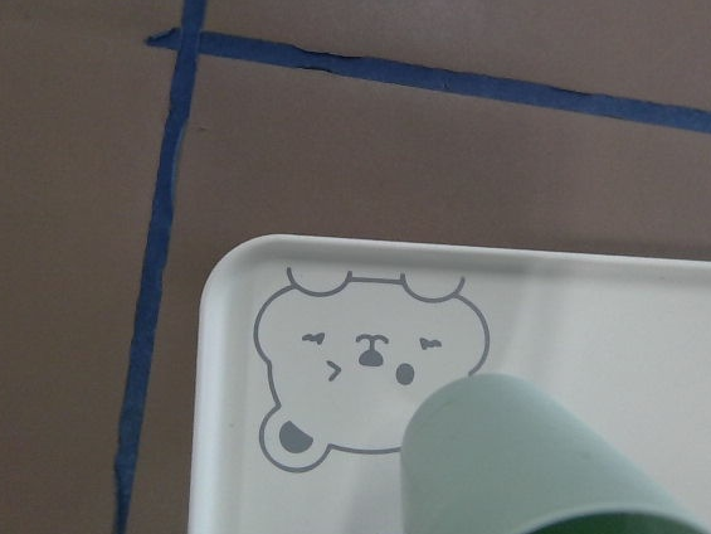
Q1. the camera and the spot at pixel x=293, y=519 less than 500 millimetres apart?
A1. yes

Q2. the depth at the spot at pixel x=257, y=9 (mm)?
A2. 251

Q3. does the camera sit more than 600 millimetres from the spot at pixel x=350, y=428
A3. no

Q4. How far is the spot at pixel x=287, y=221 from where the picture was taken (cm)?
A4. 25.5

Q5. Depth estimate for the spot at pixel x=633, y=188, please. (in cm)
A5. 26.0

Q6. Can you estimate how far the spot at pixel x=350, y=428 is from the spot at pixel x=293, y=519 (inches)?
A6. 1.9

